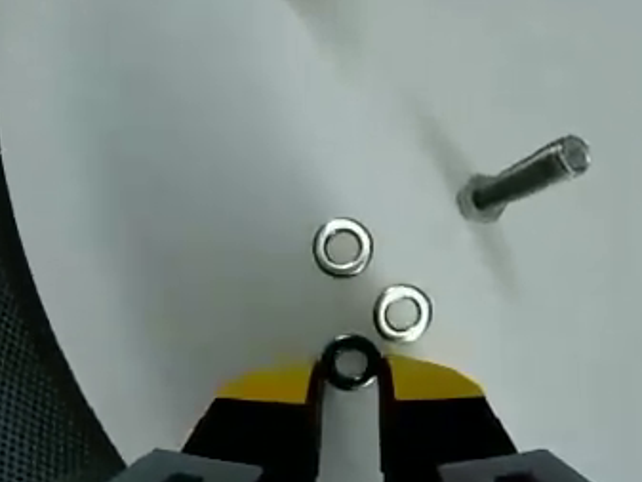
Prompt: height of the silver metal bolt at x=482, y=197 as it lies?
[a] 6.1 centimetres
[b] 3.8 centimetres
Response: [a] 6.1 centimetres

